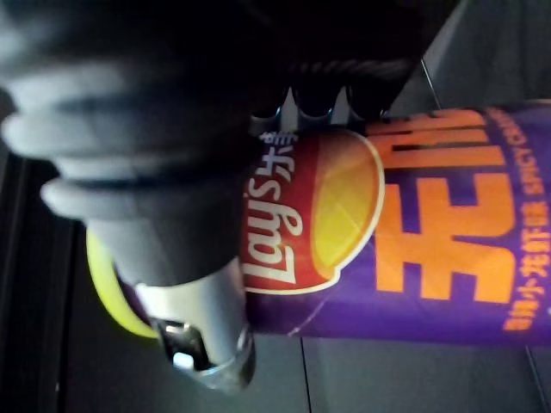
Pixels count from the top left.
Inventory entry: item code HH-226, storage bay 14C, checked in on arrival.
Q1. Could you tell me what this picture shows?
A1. A purple Lay's can with orange Chinese lettering lies on its side on a dark, tiled-looking surface, with a dark gray ribbed gripper part with a silvery tip in front of it.

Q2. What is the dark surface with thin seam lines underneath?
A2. It is under the purple Lay's can, which is lying on its side.

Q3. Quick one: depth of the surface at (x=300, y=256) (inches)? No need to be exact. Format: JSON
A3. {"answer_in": 3}

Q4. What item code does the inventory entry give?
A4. HH-226

